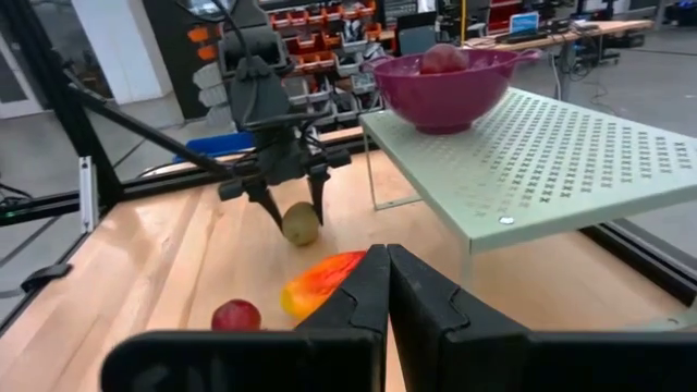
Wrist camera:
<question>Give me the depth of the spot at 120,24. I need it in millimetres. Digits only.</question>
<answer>4574</answer>
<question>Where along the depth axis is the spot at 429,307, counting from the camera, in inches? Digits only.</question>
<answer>2.6</answer>
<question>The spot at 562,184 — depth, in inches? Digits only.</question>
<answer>10.2</answer>
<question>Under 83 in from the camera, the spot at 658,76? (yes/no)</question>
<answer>No.</answer>
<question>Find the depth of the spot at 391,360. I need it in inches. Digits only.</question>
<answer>12.8</answer>
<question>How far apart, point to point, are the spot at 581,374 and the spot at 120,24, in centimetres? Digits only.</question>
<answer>593.6</answer>
